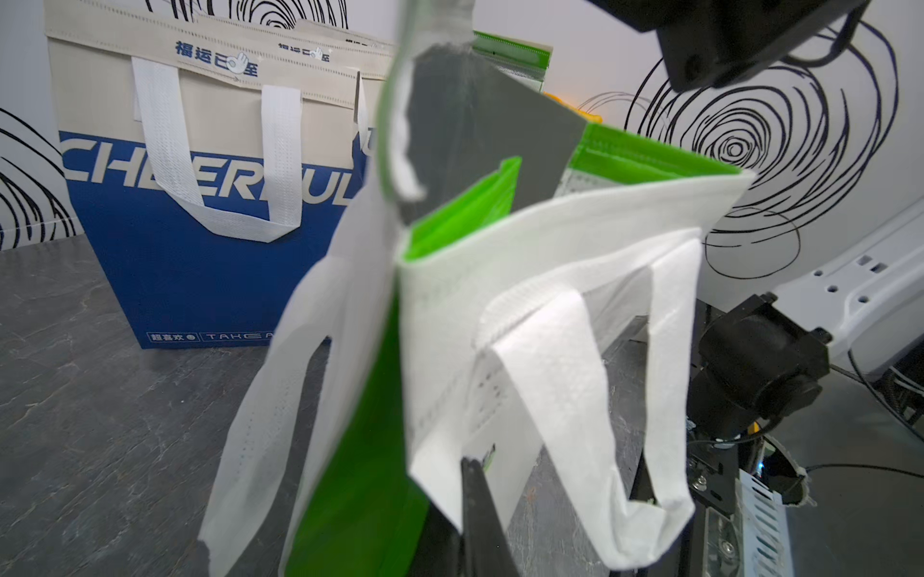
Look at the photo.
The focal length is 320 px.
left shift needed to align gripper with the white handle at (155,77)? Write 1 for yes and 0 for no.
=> 1
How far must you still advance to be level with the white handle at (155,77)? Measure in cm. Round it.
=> 20 cm forward.
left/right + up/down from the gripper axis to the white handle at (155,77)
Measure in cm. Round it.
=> 21 cm left / 11 cm up.
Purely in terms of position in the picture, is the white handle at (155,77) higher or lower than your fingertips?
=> Higher.
